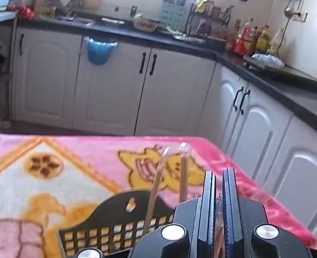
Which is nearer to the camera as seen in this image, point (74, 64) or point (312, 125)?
point (312, 125)

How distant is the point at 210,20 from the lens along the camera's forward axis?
6.243ft

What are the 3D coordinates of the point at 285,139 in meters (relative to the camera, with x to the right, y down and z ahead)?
(0.454, 0.042, 0.893)

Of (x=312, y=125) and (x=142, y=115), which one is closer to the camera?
(x=312, y=125)

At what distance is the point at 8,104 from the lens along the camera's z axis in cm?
147.6

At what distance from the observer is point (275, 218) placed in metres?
0.512

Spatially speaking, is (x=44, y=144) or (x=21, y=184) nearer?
(x=21, y=184)

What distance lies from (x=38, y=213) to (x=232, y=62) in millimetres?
1254

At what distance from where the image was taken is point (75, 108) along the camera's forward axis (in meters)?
1.608

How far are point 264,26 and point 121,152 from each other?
1.737m

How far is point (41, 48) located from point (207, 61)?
1005 millimetres

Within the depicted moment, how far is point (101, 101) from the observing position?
1606mm

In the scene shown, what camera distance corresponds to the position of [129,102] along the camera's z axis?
163.5cm

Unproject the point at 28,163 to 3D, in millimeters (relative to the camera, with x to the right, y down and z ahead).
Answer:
(-283, 74, 529)

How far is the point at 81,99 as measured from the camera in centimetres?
158.6

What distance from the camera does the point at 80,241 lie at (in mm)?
275

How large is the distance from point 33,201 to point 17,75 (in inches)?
50.66

